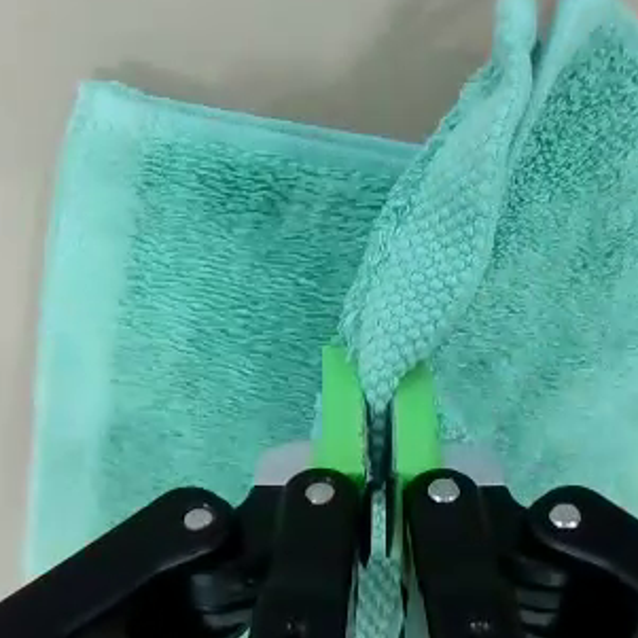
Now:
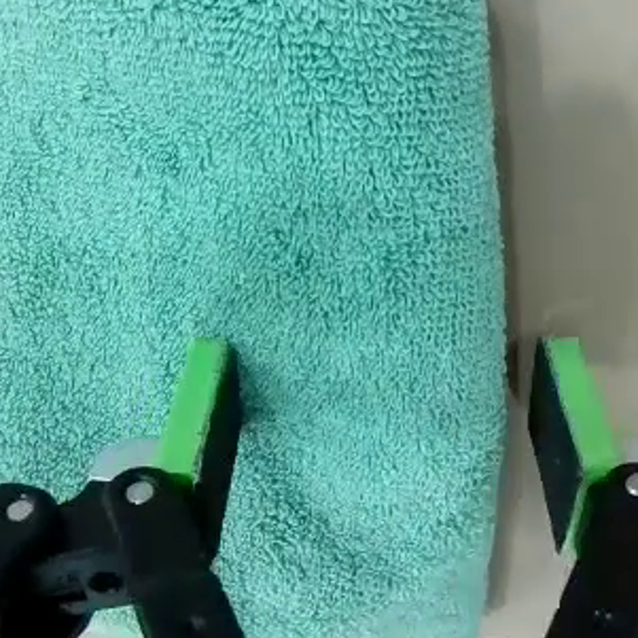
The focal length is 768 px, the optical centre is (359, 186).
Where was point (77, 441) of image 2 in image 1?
hidden
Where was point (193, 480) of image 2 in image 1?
on the gripper
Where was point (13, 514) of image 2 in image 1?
on the gripper
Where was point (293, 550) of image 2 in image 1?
hidden
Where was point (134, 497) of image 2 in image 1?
on the gripper
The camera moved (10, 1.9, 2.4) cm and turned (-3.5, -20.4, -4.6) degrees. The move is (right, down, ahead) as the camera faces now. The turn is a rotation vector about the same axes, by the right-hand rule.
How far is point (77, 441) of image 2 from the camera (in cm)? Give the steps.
Match in image 1: hidden, so can't triangulate
Estimated depth ≈ 16.5 cm
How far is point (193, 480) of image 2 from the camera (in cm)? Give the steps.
Match in image 1: it moves with the camera, so can't triangulate
Estimated depth ≈ 10.8 cm
